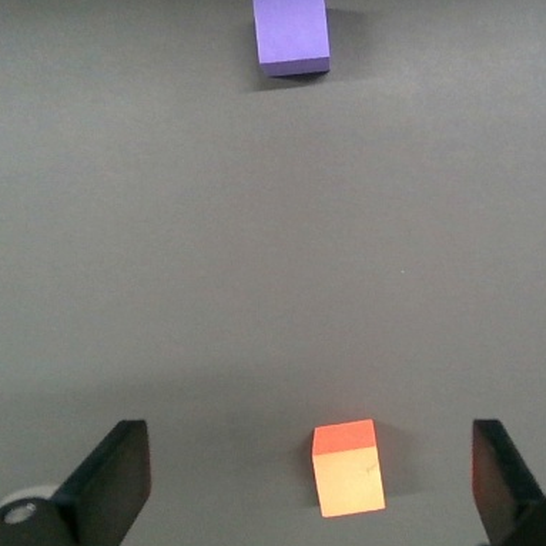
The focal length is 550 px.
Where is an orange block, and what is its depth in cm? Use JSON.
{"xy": [347, 459], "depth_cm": 51.6}
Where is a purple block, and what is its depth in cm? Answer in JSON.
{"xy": [292, 34], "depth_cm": 46.5}
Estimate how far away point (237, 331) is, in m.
0.558
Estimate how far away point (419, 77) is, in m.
0.530
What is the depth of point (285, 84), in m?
0.531
